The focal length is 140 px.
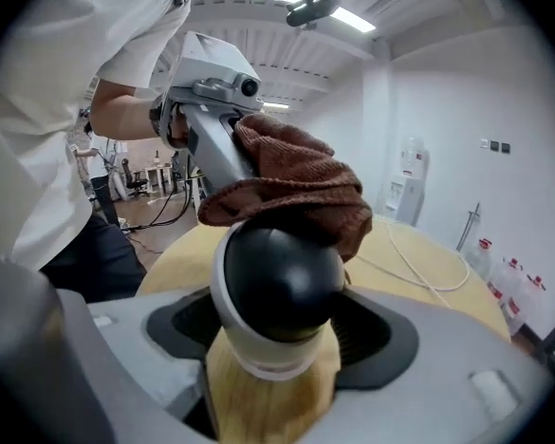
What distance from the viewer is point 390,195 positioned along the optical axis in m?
1.526

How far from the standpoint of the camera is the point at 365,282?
6.64 inches

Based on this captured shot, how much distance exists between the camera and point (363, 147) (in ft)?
6.899

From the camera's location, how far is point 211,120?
3.43 inches

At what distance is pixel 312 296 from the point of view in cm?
7.5

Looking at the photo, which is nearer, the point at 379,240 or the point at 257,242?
the point at 257,242

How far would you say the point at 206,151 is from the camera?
8.4 cm

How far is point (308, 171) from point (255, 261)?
54mm

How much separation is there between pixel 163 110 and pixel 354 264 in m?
0.298

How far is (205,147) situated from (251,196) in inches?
2.08

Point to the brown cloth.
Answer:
(292,183)

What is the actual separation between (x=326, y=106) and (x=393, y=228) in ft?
13.500

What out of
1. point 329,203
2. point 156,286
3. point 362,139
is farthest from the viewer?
point 362,139

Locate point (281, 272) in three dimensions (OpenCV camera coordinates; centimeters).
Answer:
(0.2, 2.7, 7.4)

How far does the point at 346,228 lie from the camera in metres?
0.065

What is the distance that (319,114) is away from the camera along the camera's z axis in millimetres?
3406

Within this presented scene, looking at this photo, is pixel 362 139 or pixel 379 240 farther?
pixel 362 139

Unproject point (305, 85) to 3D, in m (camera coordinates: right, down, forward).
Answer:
(0.794, -3.724, 2.979)
